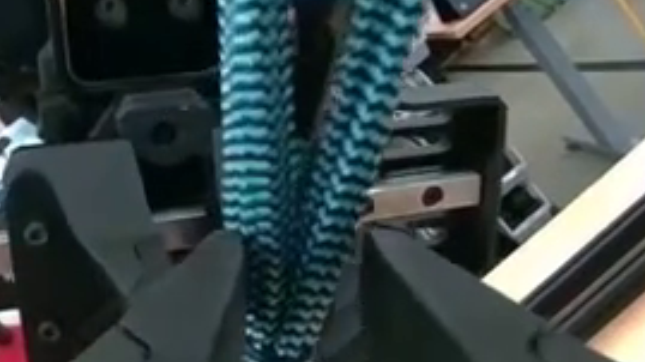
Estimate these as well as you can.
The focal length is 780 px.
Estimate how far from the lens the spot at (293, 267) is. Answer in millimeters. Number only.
105
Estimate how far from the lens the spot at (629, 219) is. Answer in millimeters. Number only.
696
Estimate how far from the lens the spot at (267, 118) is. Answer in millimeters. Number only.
95
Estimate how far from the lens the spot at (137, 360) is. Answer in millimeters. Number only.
66
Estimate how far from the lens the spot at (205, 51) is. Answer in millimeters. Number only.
208
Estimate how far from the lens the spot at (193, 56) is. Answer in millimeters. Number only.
208
